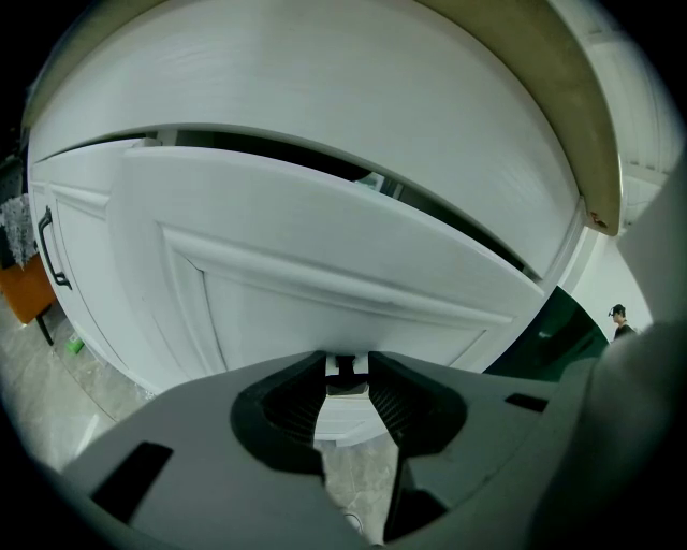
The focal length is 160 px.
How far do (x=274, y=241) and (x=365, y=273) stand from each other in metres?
0.041

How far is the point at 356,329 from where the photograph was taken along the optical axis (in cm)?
9.0

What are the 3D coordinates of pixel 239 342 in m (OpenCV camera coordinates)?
(-0.070, 0.046, 0.091)

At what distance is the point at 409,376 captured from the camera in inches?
2.44

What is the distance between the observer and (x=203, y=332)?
0.085 m

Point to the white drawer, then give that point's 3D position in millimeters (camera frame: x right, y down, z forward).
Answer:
(323, 280), at (-10, 3, 70)

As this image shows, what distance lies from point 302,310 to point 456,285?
87 millimetres

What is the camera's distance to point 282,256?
0.064 meters

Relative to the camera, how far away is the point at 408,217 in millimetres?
63

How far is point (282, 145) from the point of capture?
5.2 cm

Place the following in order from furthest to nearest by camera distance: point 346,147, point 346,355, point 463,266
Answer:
point 346,355
point 463,266
point 346,147

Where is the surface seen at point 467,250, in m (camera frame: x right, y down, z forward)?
(0.063, -0.011, 0.072)

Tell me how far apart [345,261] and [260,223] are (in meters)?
0.037

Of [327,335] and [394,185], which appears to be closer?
[394,185]

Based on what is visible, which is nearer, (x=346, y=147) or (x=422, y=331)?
(x=346, y=147)

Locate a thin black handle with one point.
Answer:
(46, 250)

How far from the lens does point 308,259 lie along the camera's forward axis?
6.6 centimetres

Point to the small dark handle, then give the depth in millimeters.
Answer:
(344, 366), 98 millimeters

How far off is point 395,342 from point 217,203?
120 mm

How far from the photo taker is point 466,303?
0.089 meters
